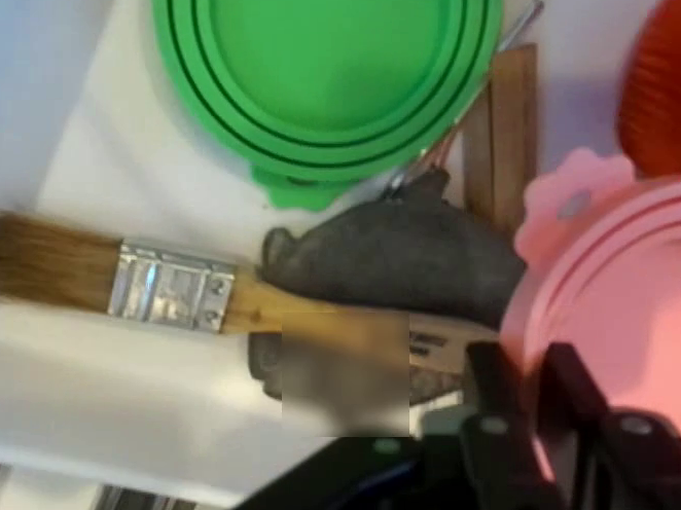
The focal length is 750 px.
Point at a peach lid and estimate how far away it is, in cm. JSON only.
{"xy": [674, 316], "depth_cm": 17.5}
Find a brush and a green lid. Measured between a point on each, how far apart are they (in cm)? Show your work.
Brush: at (169, 286), depth ≈ 20.9 cm
Green lid: at (335, 29), depth ≈ 19.0 cm
Offset in the image plane ≈ 8.0 cm
Depth offset = 20.9 − 19.0 = 1.9 cm
Straight-line distance = √(offset in the image plane² + depth offset²) = √(8.0² + 1.9²) = 8.2 cm
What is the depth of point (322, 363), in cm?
23.8
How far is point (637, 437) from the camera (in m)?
0.123
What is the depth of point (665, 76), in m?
0.204
